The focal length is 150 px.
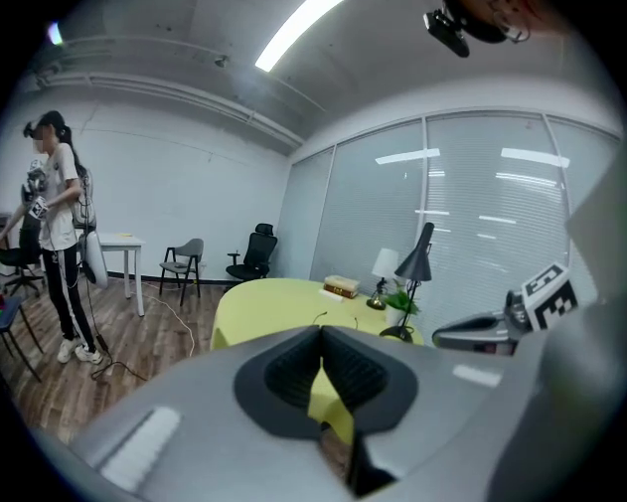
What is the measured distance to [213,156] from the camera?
6.317ft

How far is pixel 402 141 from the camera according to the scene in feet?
3.52

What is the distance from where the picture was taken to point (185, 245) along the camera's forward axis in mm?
1762

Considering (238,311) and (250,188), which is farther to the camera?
(250,188)

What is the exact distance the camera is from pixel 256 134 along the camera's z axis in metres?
2.27

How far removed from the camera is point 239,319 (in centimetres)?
49.6

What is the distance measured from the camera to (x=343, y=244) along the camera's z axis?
1.50 meters

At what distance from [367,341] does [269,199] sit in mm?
2907

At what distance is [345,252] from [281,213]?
1.62 m

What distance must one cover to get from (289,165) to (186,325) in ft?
9.77

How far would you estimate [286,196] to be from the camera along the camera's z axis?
8.423 ft

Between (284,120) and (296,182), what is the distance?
54.23 inches

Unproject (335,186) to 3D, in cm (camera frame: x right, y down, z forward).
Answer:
(25.7, -76.5, 167.3)

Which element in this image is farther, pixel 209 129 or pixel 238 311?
pixel 209 129

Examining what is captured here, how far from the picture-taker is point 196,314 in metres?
1.40

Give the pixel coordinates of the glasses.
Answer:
(324,314)

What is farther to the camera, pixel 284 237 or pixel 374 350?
pixel 284 237

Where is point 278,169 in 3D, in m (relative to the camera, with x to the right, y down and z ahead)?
(-0.681, -1.589, 2.667)
